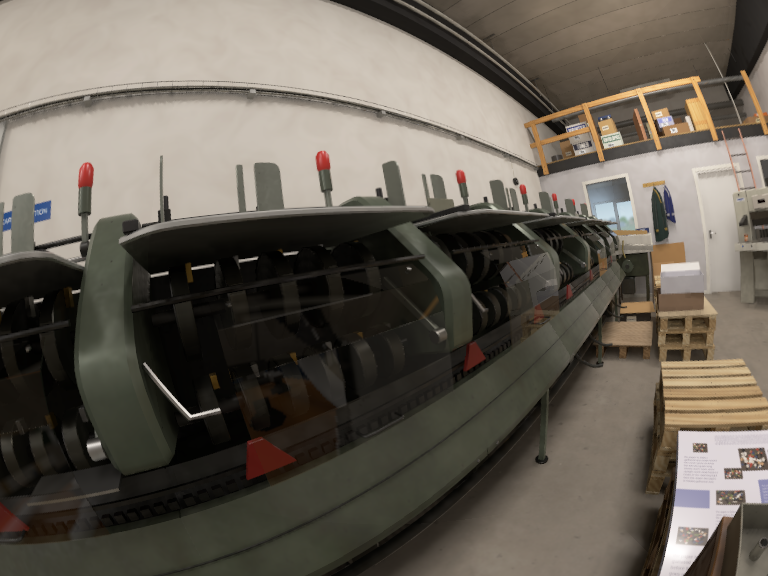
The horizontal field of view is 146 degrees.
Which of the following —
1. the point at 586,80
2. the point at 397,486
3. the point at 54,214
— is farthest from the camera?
the point at 586,80

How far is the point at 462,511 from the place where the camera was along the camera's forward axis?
3.842ft

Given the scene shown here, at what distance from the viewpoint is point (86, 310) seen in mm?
308

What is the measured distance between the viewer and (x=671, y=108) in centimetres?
437.8

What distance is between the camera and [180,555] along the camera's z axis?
297 millimetres

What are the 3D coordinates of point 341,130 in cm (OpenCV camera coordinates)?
(-38.6, -142.9, 246.0)

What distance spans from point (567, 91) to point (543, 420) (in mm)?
7944

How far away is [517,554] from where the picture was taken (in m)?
0.812

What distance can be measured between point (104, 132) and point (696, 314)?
485.1cm

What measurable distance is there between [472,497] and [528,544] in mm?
439

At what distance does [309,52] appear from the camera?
224.3 centimetres

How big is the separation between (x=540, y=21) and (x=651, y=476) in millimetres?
6287

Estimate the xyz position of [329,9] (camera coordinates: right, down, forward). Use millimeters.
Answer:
(-628, -3207, 2376)

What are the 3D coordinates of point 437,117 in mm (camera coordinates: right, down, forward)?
(675, -2151, 3344)

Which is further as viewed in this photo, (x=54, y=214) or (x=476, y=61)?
(x=476, y=61)

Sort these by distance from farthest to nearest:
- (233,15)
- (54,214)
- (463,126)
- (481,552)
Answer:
1. (463,126)
2. (233,15)
3. (54,214)
4. (481,552)

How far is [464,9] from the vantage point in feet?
10.786

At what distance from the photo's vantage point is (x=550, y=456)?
1.391 meters

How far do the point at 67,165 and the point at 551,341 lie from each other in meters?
3.031

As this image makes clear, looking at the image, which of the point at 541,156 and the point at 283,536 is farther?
the point at 541,156

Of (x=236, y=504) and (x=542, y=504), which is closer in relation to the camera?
(x=236, y=504)

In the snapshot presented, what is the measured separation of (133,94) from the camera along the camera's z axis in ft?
4.327

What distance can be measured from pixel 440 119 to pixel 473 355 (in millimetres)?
3460
